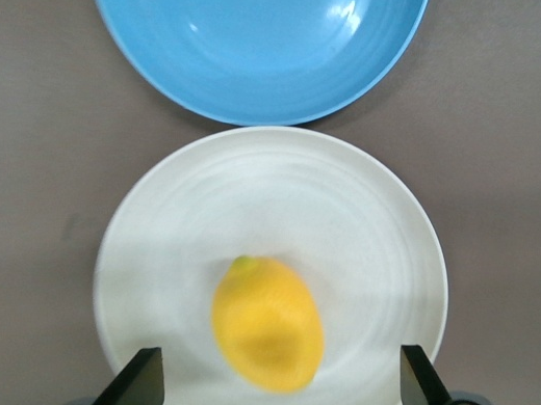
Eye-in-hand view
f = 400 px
Toward which side of the picture must the blue plate at pixel (251, 39) be pushed to come into line with the gripper?
Right
With respect to the picture, does the lemon head down or up to reach the blue plate at pixel (251, 39)?
Up
Is the end effector positioned to the left of the lemon? Reply YES or NO.
NO
moving the gripper 0.15 metres forward: do the fingertips end up past the lemon? Reply YES or NO.
YES
